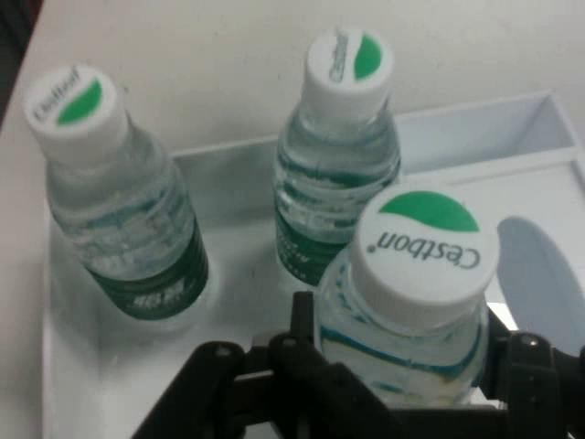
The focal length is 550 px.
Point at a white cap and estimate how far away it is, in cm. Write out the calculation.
Location: (76, 116)
Opposite edges: (53, 71), (100, 160)
Size in pixels = sqrt((100 - 53)**2 + (160 - 71)**2) = 101 px
Actual size ~ 3.4 cm
Depth = focal length * actual size / size in pixels = 550 * 3.4 / 101 = 18.5 cm
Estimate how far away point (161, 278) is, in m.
0.27
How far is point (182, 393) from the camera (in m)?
0.11
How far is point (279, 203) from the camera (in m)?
0.27
